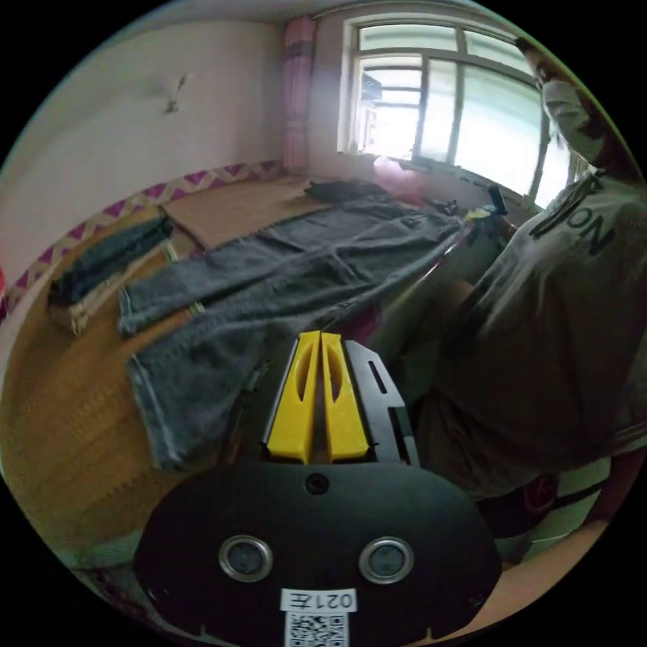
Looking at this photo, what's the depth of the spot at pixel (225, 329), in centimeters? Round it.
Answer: 24
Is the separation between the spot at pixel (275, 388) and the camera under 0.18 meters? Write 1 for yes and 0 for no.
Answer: 1
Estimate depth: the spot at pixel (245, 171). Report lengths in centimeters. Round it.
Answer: 162
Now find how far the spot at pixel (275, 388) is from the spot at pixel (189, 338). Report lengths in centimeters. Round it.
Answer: 20
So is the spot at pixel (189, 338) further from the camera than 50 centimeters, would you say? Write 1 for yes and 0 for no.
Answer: 0
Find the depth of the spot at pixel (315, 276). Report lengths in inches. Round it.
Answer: 13
